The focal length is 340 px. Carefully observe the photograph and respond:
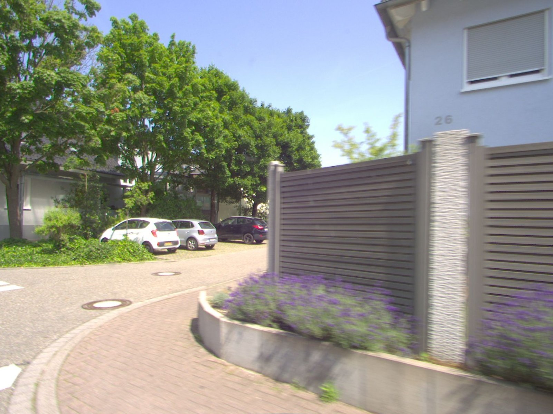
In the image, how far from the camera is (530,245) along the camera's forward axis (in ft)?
8.39

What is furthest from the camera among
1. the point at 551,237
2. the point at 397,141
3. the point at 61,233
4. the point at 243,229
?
the point at 243,229

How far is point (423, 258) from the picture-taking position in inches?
117

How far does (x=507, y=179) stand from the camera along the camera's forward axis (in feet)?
8.73

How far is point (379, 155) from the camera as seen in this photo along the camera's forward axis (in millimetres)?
3983

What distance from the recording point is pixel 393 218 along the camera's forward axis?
3246mm

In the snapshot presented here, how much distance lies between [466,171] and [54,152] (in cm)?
1701

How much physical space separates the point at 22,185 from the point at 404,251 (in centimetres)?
1778

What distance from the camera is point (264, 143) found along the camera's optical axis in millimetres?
22827

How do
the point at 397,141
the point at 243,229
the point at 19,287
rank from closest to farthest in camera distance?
the point at 397,141 < the point at 19,287 < the point at 243,229

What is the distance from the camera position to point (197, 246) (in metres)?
16.2

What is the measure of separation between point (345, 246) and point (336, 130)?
1.68m

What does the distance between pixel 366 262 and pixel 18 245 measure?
44.7ft

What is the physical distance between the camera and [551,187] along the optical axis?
251 cm

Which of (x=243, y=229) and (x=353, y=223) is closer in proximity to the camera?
(x=353, y=223)

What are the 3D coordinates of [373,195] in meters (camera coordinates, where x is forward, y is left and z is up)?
(3.41, -0.98, 0.11)

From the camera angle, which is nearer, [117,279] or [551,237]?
[551,237]

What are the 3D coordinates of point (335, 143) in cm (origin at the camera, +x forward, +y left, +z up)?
(421, -73, 76)

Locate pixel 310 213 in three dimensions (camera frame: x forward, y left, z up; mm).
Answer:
(4026, -408, -72)

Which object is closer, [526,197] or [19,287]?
[526,197]

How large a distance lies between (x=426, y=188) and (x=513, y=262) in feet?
2.83

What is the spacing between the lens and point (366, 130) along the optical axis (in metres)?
4.32

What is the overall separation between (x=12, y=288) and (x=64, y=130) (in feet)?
25.3
